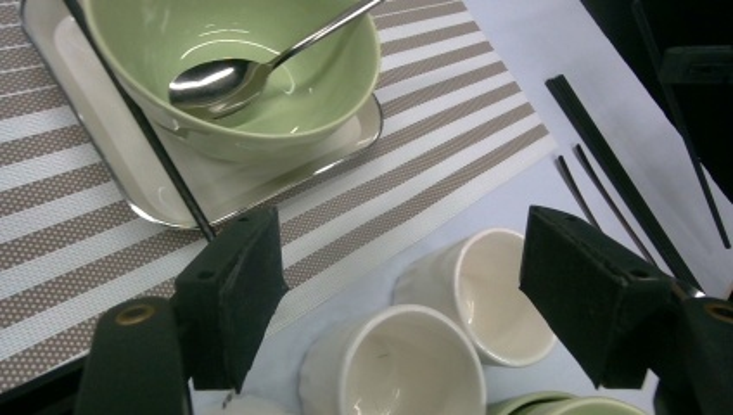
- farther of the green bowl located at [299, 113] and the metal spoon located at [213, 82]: The green bowl
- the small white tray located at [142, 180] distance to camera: 185 mm
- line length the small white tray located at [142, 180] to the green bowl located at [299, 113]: 89 mm
